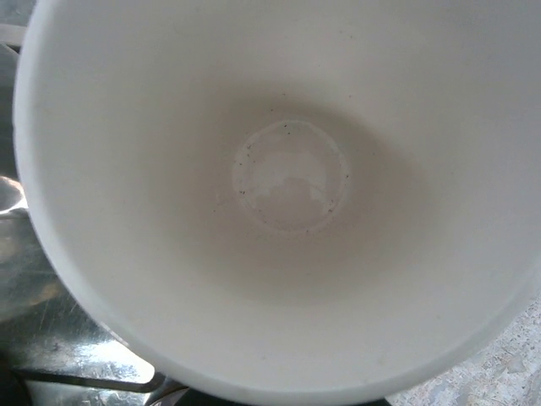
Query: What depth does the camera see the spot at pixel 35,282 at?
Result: roughly 6.6 in
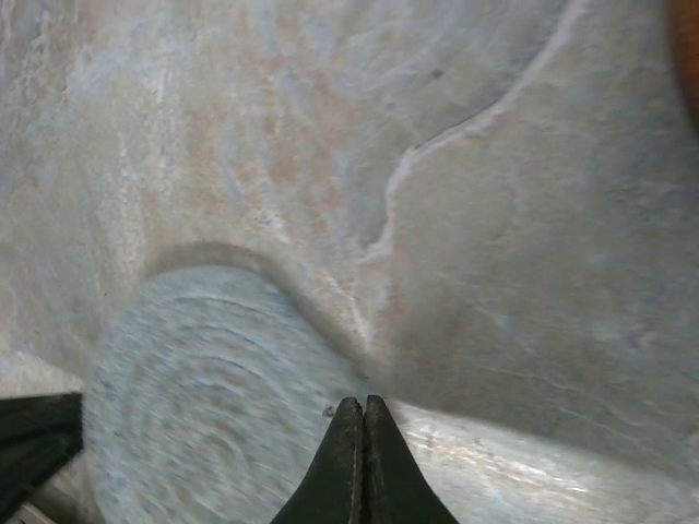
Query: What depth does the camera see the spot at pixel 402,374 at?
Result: roughly 3.9 in
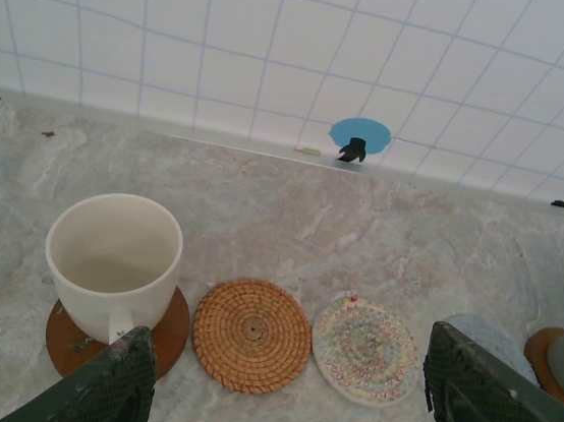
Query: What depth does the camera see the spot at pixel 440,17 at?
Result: roughly 17.8 in
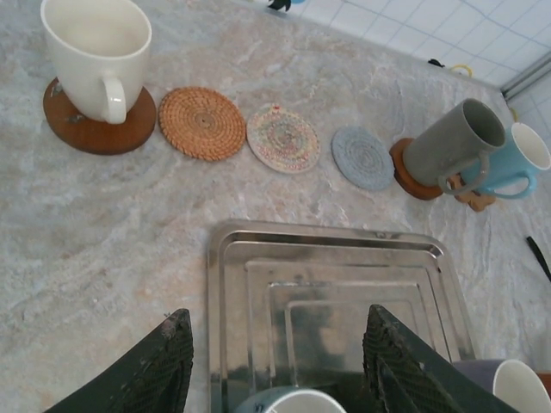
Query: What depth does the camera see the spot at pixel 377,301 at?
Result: roughly 16.2 in
